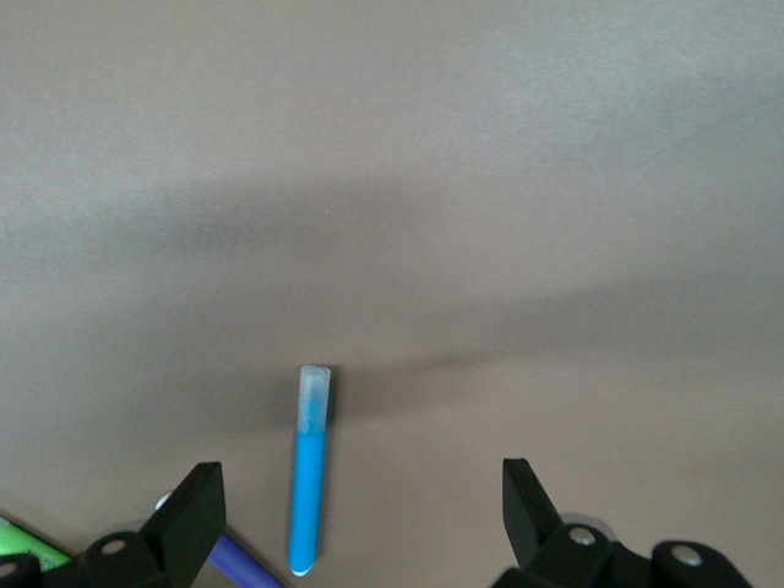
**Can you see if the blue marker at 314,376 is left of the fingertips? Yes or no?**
Yes.

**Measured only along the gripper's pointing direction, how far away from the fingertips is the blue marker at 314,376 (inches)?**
3.4 in ahead.

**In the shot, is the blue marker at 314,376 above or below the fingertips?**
The blue marker at 314,376 appears above the fingertips in the shot.

